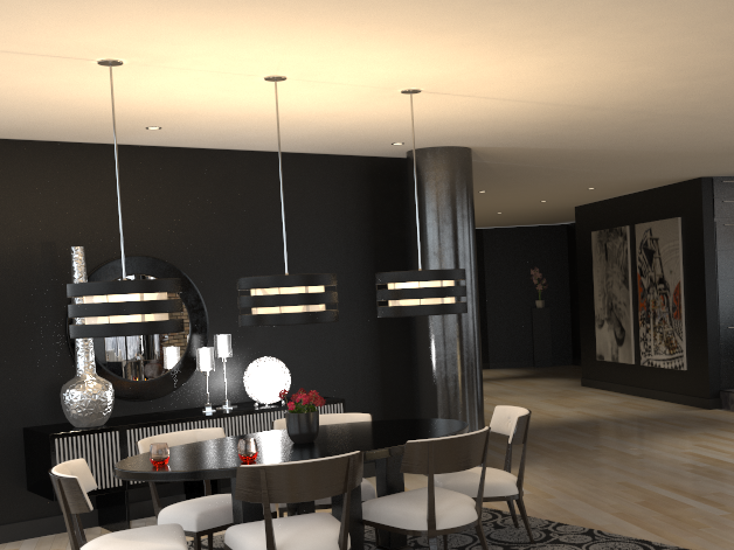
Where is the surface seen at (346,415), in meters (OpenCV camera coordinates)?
(-0.13, 0.90, 6.56)

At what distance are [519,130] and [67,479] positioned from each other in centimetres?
448

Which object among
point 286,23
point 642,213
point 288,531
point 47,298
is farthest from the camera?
point 642,213

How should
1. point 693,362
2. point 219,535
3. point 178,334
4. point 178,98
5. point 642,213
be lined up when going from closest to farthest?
point 178,98 < point 219,535 < point 178,334 < point 693,362 < point 642,213

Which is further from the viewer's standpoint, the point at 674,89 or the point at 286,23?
the point at 674,89

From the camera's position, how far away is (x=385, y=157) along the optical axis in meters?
8.97

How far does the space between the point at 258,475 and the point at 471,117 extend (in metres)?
3.39

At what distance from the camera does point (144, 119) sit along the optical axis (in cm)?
673

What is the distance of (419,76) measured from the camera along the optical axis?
575cm

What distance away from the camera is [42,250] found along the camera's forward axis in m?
7.32

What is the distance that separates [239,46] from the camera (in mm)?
4919

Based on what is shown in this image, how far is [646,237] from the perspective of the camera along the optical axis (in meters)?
13.2

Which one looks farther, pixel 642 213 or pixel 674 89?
pixel 642 213

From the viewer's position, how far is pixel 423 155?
8.54m

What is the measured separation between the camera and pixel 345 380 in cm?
864

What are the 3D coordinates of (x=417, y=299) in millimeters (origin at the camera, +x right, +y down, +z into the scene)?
(293, 142, 5917)

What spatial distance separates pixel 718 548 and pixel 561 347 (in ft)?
46.5

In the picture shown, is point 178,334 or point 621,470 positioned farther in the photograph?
point 621,470

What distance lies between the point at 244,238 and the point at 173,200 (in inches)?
25.2

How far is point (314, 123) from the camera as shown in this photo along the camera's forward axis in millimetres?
7129

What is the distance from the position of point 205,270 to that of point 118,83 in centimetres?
255

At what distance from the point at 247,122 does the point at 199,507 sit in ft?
8.70

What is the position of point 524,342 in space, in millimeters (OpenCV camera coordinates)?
(3052, 1315, 19849)
